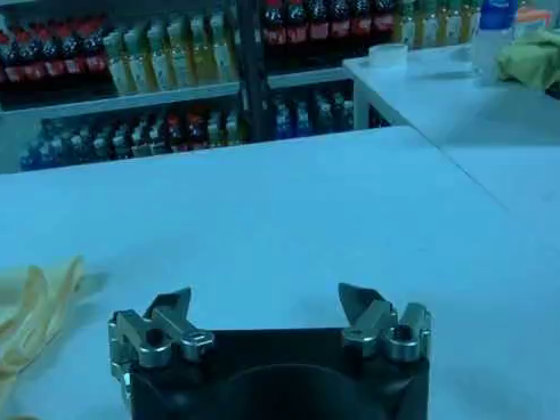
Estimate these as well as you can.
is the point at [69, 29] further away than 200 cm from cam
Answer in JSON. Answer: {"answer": false}
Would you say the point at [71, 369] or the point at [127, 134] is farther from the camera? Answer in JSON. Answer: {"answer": "point at [127, 134]"}
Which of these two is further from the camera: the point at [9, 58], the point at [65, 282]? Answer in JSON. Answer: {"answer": "point at [9, 58]"}
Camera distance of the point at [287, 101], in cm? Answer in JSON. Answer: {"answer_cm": 145}
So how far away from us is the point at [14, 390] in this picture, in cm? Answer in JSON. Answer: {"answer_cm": 26}
